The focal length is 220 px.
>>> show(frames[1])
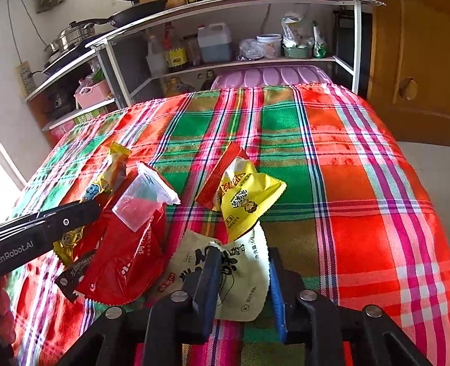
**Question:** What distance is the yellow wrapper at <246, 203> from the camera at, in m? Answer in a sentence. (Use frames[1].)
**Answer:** Its depth is about 0.140 metres.

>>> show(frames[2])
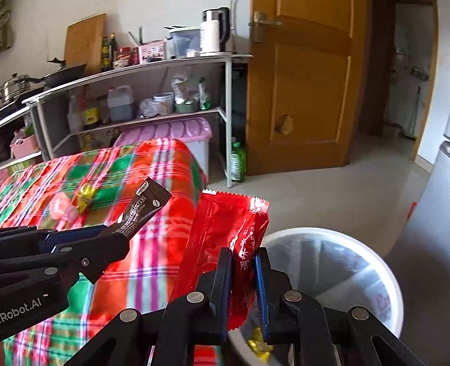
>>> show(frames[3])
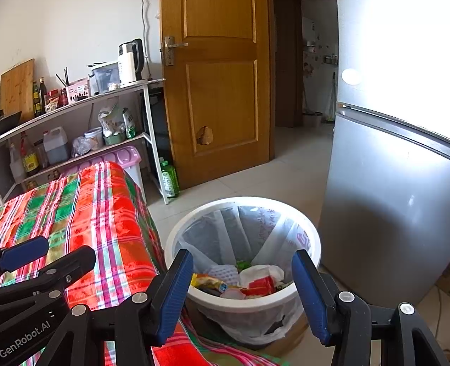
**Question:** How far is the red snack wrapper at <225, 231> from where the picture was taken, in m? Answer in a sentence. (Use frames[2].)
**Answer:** Its depth is about 0.139 metres.

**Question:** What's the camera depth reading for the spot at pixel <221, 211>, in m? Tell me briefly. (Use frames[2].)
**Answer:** About 0.145 metres from the camera.

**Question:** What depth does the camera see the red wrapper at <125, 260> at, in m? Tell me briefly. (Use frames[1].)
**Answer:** 0.135 metres from the camera.

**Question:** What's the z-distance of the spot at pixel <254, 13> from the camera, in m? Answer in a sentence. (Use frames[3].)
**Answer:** The spot at pixel <254, 13> sits about 1.178 metres away.

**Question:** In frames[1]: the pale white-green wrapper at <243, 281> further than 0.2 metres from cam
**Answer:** no

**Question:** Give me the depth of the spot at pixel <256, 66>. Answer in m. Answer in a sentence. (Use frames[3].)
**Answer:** That's 1.370 metres.

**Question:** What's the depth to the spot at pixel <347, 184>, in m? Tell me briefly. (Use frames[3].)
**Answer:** Around 0.580 metres.

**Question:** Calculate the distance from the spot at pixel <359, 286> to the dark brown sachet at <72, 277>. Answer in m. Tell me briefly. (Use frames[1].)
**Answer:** Around 0.198 metres, point to point.

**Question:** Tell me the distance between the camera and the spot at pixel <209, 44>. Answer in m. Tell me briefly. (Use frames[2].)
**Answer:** Roughly 0.825 metres.

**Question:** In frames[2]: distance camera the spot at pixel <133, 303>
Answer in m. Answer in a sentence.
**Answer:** Its depth is about 0.175 metres.

